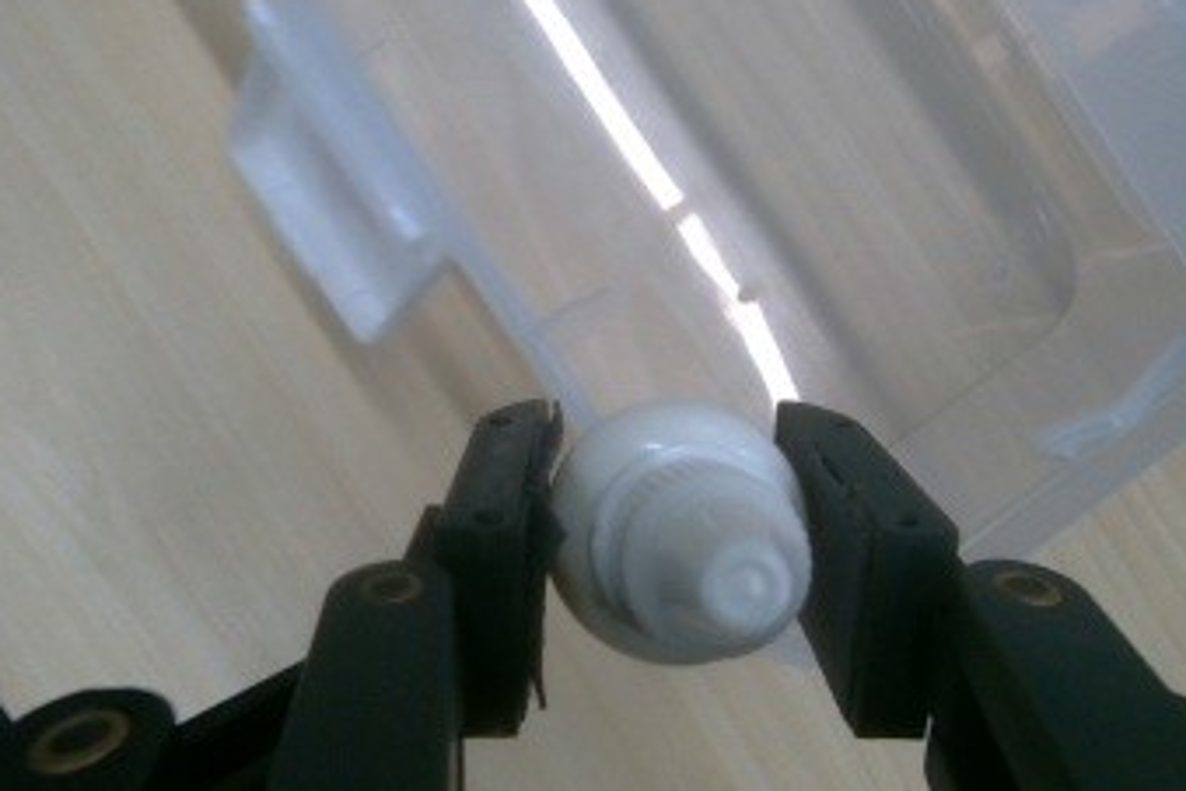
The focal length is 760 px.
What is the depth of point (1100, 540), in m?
0.27
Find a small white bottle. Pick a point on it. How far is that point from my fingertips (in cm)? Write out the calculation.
Where the fingertips would meet: at (650, 453), depth ≈ 11.2 cm
Small white bottle: at (687, 561), depth ≈ 7.5 cm
Ahead = object depth - fingertip depth = 7.5 - 11.2 = -3.7 cm
Right of the fingertips ≈ 0.1 cm
Down from the fingertips ≈ 0.8 cm
Total distance = sqrt(ahead^2 + right^2 + down^2) = sqrt((-3.7)^2 + 0.1^2 + 0.8^2) = 3.8 cm
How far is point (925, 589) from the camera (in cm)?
7.5
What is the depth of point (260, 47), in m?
0.16
